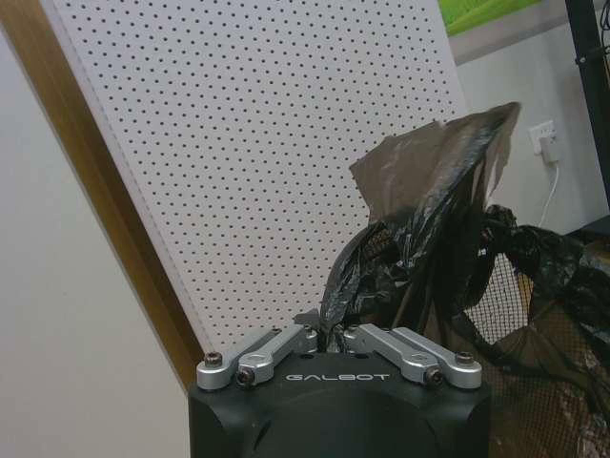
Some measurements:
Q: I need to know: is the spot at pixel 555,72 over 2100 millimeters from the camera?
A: No.
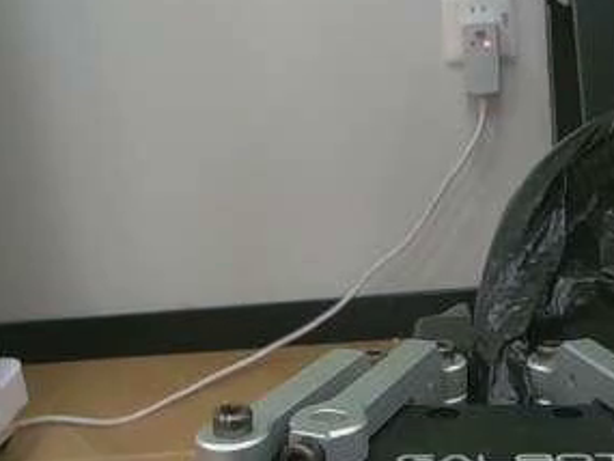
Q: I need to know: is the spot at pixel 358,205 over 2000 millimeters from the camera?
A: No.
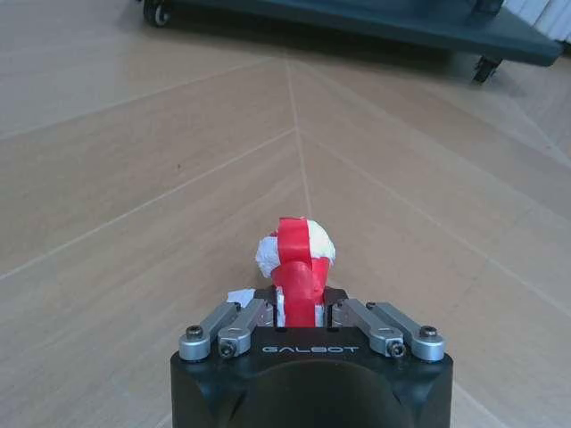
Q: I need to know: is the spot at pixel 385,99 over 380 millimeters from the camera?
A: Yes.
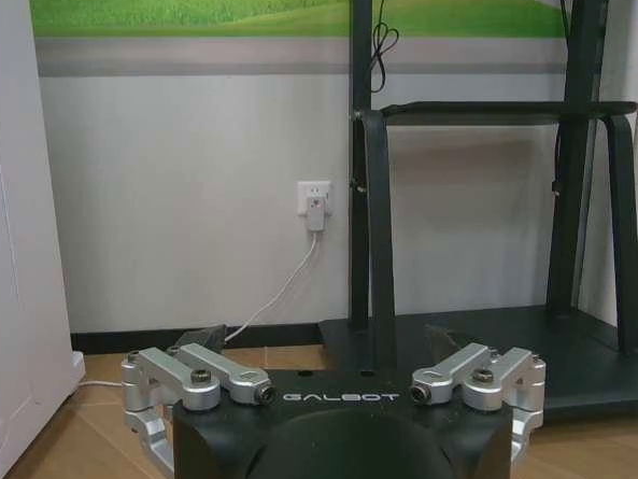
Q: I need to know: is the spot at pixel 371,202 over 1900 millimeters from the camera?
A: No.
